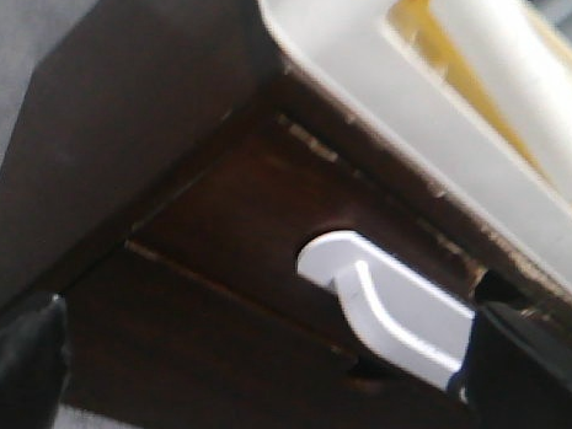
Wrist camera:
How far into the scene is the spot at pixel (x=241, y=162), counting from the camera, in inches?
8.1 inches

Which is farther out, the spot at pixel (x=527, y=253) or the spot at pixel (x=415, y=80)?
the spot at pixel (x=527, y=253)

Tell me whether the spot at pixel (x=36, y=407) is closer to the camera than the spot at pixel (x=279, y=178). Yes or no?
yes

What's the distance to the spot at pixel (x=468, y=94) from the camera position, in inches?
8.5 inches

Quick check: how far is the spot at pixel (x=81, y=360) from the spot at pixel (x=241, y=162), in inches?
5.1 inches

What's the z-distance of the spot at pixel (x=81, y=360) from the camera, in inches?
10.7 inches

